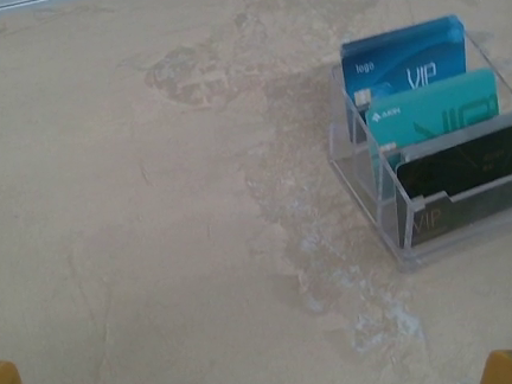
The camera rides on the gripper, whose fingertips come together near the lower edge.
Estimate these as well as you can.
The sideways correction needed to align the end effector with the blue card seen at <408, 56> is 100 millimetres right.
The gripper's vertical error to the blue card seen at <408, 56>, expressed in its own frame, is 31 millimetres up.
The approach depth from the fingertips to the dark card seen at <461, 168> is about 177 millimetres.
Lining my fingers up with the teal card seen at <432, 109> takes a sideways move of 112 millimetres right.
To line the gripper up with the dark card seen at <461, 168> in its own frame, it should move 123 millimetres right and 24 millimetres down.
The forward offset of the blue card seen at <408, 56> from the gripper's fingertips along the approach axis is 228 millimetres.
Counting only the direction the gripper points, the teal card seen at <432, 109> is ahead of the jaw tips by 207 millimetres.
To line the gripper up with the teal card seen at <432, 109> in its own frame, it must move 3 millimetres up.
